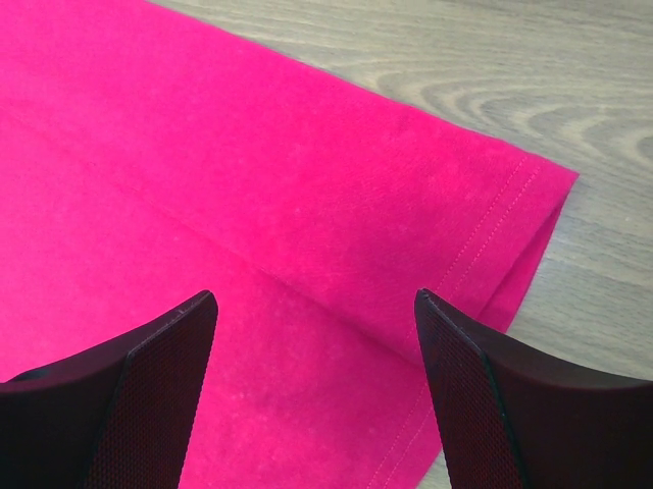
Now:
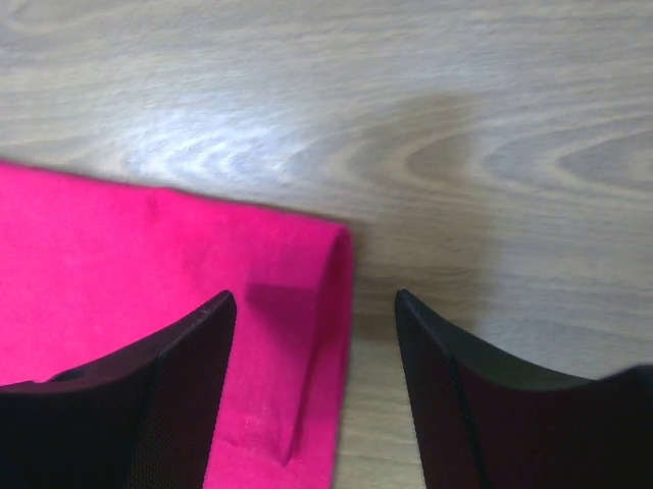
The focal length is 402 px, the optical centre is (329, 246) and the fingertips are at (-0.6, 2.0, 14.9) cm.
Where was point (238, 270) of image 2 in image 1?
[459, 189]
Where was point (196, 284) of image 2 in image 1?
[415, 193]
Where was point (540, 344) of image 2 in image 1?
out of view
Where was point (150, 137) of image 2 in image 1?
[416, 66]
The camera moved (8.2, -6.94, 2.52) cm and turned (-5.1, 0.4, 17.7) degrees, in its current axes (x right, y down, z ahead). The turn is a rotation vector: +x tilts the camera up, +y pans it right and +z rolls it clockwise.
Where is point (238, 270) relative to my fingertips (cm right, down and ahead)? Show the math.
In image 1: (459, 189)
Lens distortion: small
With the camera's turn undone = (459, 189) rotated by (5.1, -0.4, -17.7) degrees = (429, 115)
Disparity in x = 429 - 238 = 191 px
Pixels from centre = 429 - 329 = 100 px
Depth = (focal length * move right - pixels from centre * move ahead) / disparity = (402 * 8.2 - 100 * 2.52) / 191 = (3296.4 - 252) / 191 = 3044.4 / 191 = 15.9 cm
Right of the camera = (x - centre x) * depth / focal length = (238 - 329) * 15.9 / 402 = -3.6 cm
Down from the camera = (y - centre y) * depth / focal length = (270 - 246) * 15.9 / 402 = 0.9 cm
Offset = (right, down, depth) - fingertips = (-3.6, 0.9, 15.9) - (-0.6, 2.0, 14.9) = (-3.0, -1.1, 1.0) cm
Between the fingers? no
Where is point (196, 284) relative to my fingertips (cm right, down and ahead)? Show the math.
In image 1: (415, 193)
Lens distortion: small
With the camera's turn undone = (415, 193) rotated by (5.1, -0.4, -17.7) degrees = (388, 133)
Disparity in x = 388 - 196 = 192 px
Pixels from centre = 388 - 329 = 59 px
Depth = (focal length * move right - pixels from centre * move ahead) / disparity = (402 * 8.2 - 59 * 2.52) / 192 = (3296.4 - 148.68) / 192 = 3147.72 / 192 = 16.4 cm
Right of the camera = (x - centre x) * depth / focal length = (196 - 329) * 16.4 / 402 = -5.4 cm
Down from the camera = (y - centre y) * depth / focal length = (284 - 246) * 16.4 / 402 = 1.6 cm
Offset = (right, down, depth) - fingertips = (-5.4, 1.6, 16.4) - (-0.6, 2.0, 14.9) = (-4.8, -0.4, 1.5) cm
Between the fingers? maybe
